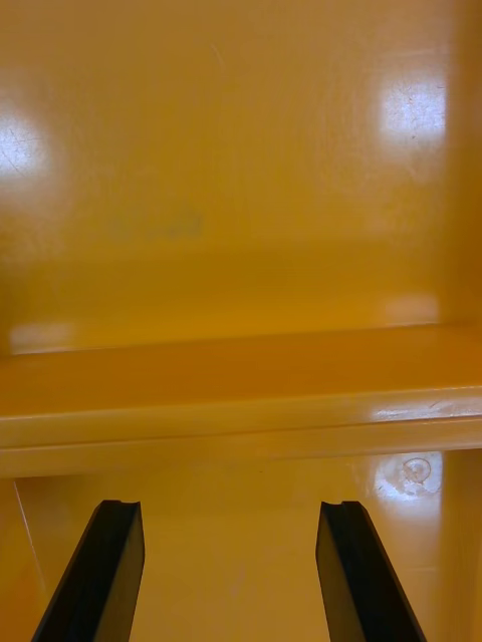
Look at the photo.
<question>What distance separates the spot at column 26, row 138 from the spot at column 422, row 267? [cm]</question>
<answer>21</answer>
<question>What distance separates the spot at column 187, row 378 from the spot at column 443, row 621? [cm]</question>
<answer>28</answer>
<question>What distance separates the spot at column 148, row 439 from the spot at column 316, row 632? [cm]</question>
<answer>24</answer>
